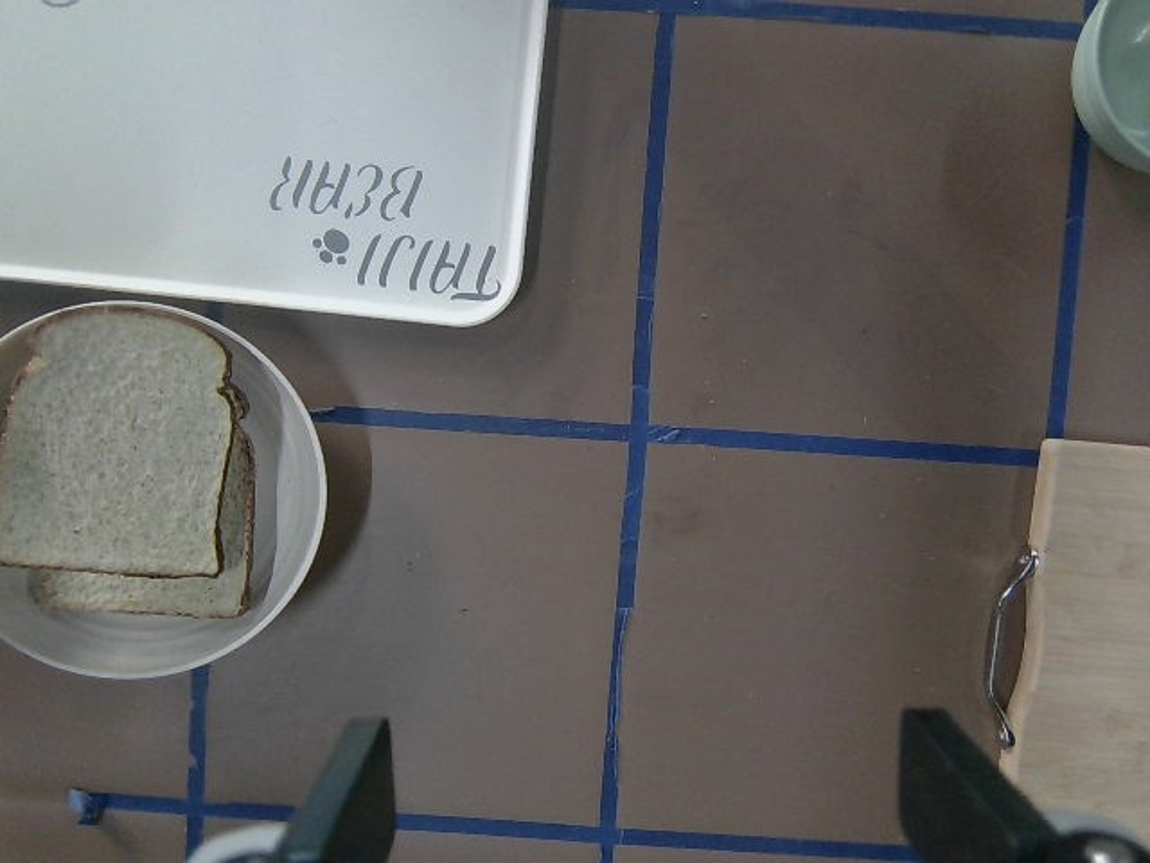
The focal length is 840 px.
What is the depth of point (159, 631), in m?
0.474
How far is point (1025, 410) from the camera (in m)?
0.472
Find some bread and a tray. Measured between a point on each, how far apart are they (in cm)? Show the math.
Bread: pixel (126, 405), depth: about 43.0 cm
Tray: pixel (290, 153), depth: about 46.4 cm
Offset in the image plane: about 15.9 cm
Depth offset = 46.4 - 43.0 = 3.4 cm
Total distance = sqrt(offset in the image plane^2 + depth offset^2) = sqrt(15.9^2 + 3.4^2) = 16.3 cm
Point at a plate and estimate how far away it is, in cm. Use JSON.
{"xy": [101, 646], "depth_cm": 47.2}
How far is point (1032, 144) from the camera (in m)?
0.462
